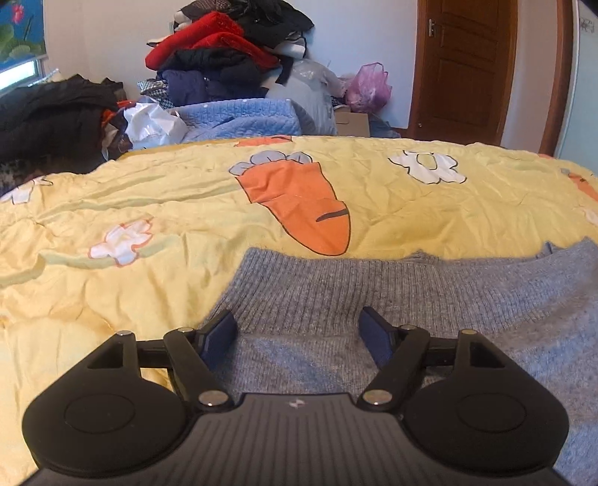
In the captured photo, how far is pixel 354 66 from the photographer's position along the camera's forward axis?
1.637m

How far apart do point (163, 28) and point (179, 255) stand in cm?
225.1

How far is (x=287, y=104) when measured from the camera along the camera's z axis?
1.715 feet

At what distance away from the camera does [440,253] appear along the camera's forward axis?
19.5 cm

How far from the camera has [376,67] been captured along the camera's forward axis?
4.561 ft

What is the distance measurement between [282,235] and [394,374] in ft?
0.502

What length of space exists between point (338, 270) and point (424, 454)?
0.137 metres

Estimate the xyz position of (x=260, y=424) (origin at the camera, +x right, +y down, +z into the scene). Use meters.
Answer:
(-0.007, 0.037, 0.050)

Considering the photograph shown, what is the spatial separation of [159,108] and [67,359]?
48.4 centimetres

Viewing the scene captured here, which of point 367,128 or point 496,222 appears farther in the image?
point 367,128

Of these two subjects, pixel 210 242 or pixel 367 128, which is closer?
pixel 210 242

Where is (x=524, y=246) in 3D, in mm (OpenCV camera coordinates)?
(213, -2, 196)

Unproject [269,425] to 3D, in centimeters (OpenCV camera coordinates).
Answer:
(-0.6, 3.7, 5.0)

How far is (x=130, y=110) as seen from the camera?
1.389ft

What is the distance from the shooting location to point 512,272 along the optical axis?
0.548 ft

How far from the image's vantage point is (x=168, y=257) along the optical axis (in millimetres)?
191

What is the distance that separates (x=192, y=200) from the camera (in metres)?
0.258

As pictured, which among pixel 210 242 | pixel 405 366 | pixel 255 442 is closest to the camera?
pixel 255 442

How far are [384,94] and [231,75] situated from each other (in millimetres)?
995

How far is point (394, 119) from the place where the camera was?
186.3cm

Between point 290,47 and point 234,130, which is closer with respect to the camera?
point 234,130

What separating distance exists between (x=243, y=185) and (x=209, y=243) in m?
0.090

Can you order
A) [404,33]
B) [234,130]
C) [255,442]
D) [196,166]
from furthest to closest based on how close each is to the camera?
[404,33] > [234,130] > [196,166] > [255,442]
